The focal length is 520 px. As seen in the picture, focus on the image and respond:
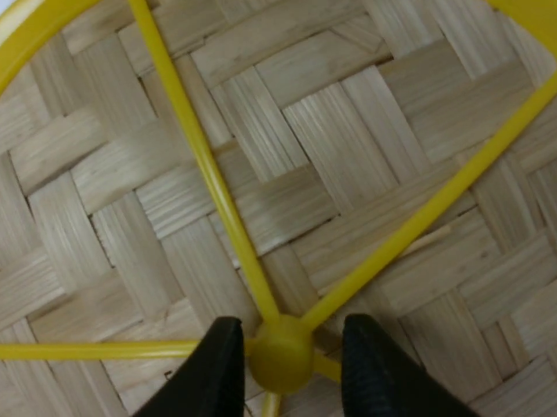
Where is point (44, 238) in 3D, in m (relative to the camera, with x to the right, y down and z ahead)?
(-0.057, 0.007, 0.126)

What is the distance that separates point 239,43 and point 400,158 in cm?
4.9

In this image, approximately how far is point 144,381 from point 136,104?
0.227 ft

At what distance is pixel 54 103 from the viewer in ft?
0.42

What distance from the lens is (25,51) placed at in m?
0.13

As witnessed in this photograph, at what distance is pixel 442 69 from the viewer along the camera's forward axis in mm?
131

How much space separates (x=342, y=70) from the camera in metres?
0.13

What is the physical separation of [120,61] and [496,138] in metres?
0.09

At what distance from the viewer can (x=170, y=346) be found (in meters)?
0.13

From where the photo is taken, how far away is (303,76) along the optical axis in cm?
12.9

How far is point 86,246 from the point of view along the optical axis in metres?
0.13

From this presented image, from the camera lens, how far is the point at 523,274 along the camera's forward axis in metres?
0.13

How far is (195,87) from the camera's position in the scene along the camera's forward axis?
0.13 m

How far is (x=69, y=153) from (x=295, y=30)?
6.3 centimetres

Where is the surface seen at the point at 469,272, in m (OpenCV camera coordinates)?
(0.047, 0.016, 0.131)

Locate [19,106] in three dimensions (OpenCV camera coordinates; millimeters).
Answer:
(-64, -25, 128)

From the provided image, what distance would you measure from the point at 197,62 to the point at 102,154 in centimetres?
3.2

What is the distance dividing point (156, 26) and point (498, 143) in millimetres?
87
